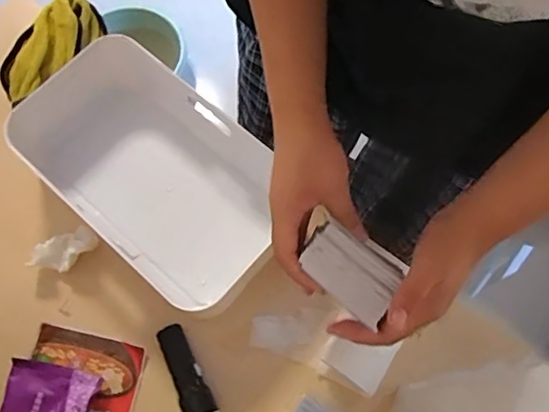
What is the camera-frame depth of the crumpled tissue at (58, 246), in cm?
58.1
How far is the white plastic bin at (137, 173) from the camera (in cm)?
59.7
